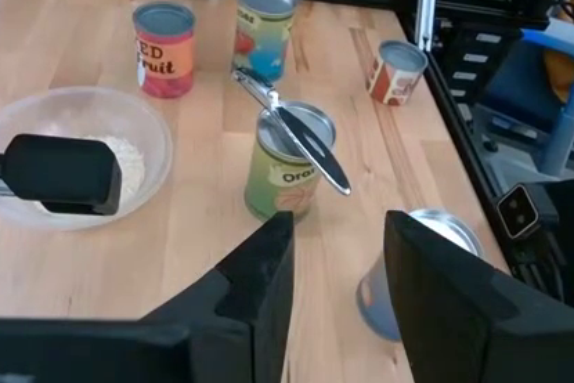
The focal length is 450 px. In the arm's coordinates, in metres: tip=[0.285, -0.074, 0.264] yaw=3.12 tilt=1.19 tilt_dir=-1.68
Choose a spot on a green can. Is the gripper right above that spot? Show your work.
Green can: pixel (284, 174)
Spot straight below the gripper: below the image
Error right in the image ≈ 0.019 m
Error up in the image ≈ 0.191 m
Image right, in the arm's axes = (cos(yaw), sin(yaw)) = (cos(3.12), sin(3.12)) = (-1.000, 0.022)
Image up, in the arm's axes = (-sin(yaw), cos(yaw)) = (-0.022, -1.000)
Move = error right × image right + error up × image up = 0.019 × (-1.000, 0.022) + 0.191 × (-0.022, -1.000) = (-0.023, -0.191) m
New position = tip + move = (0.285, -0.074) + (-0.023, -0.191) = (0.262, -0.265) m
Distance to move = √((-0.023)² + (-0.191)²) = 0.192 m
Lined up (within 0.02 m)? 0.192 ≥ 0.02, so no
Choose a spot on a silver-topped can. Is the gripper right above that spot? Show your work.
Silver-topped can: pixel (372, 291)
Spot straight below the gripper: below the image
Error right in the image ≈ 0.100 m
Error up in the image ≈ 0.119 m
Image right, in the arm's axes = (cos(yaw), sin(yaw)) = (cos(3.12), sin(3.12)) = (-1.000, 0.022)
Image up, in the arm's axes = (-sin(yaw), cos(yaw)) = (-0.022, -1.000)
Move = error right × image right + error up × image up = 0.100 × (-1.000, 0.022) + 0.119 × (-0.022, -1.000) = (-0.103, -0.117) m
New position = tip + move = (0.285, -0.074) + (-0.103, -0.117) = (0.182, -0.191) m
Distance to move = √((-0.103)² + (-0.117)²) = 0.156 m
Lined up (within 0.02 m)? 0.156 ≥ 0.02, so no
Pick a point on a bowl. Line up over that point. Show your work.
Bowl: pixel (78, 111)
Spot straight below the gripper: below the image
Error right in the image ≈ -0.177 m
Error up in the image ≈ 0.275 m
Image right, in the arm's axes = (cos(yaw), sin(yaw)) = (cos(3.12), sin(3.12)) = (-1.000, 0.022)
Image up, in the arm's axes = (-sin(yaw), cos(yaw)) = (-0.022, -1.000)
Move = error right × image right + error up × image up = -0.177 × (-1.000, 0.022) + 0.275 × (-0.022, -1.000) = (0.171, -0.279) m
New position = tip + move = (0.285, -0.074) + (0.171, -0.279) = (0.456, -0.353) m
Distance to move = √(0.171² + (-0.279)²) = 0.327 m
Lined up before moving (within 0.02 m)? 0.327 ≥ 0.02, so no
